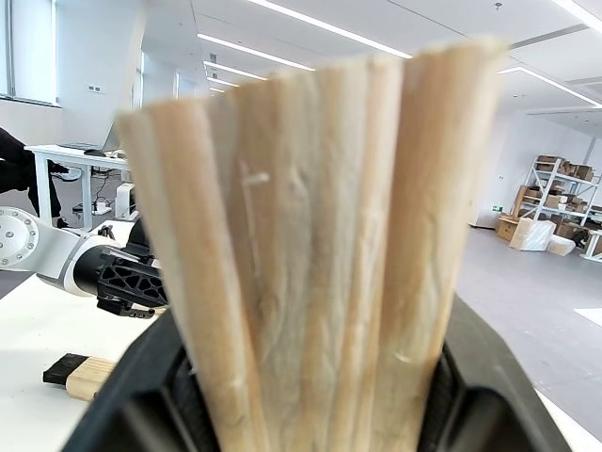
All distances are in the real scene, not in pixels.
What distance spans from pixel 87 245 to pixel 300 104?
0.326m

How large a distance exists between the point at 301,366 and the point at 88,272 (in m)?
0.293

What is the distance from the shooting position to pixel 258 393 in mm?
62

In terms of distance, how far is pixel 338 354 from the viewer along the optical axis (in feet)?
0.192

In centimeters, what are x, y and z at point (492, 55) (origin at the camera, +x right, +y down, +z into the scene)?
(2.7, -2.8, 4.3)

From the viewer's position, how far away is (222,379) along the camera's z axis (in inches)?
2.31

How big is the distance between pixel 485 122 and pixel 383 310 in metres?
0.037

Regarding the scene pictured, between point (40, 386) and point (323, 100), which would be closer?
point (323, 100)

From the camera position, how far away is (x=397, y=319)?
0.057 meters

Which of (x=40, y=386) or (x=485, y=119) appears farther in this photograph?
(x=40, y=386)

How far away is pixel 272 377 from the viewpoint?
0.061 meters

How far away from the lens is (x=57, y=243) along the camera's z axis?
27.9 cm

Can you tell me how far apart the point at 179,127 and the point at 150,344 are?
4.5 centimetres

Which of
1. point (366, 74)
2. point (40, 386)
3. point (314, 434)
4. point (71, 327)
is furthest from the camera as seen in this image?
point (71, 327)

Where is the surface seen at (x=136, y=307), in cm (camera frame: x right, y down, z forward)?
(-16.3, 6.2, 26.4)

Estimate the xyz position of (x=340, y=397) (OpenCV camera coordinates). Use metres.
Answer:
(0.006, 0.034, 0.062)

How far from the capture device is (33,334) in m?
0.346

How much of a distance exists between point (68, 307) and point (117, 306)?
0.752 ft

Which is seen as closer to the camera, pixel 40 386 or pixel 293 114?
pixel 293 114

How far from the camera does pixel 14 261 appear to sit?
10.21 inches

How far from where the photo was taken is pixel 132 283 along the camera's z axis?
0.248 m

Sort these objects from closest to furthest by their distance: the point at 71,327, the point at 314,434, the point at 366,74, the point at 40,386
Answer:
the point at 366,74, the point at 314,434, the point at 40,386, the point at 71,327
